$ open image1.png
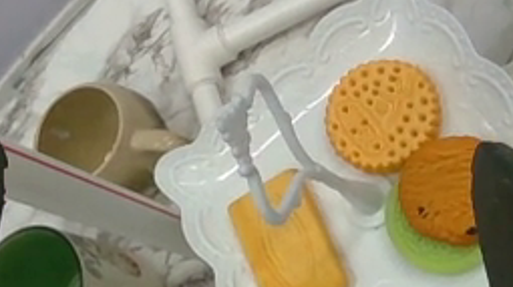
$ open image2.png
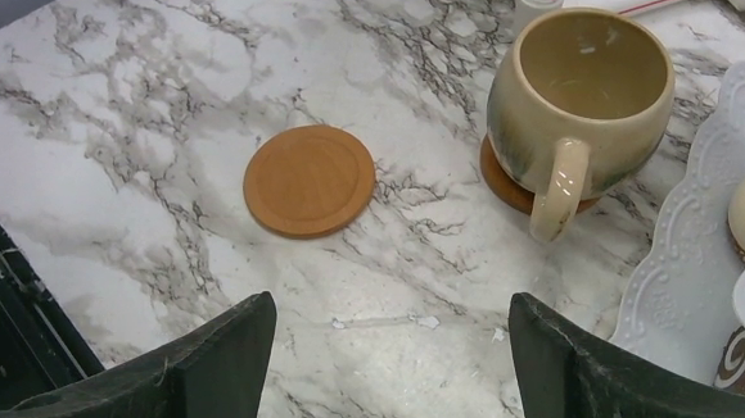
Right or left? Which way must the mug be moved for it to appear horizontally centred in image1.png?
right
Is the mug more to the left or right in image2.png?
right
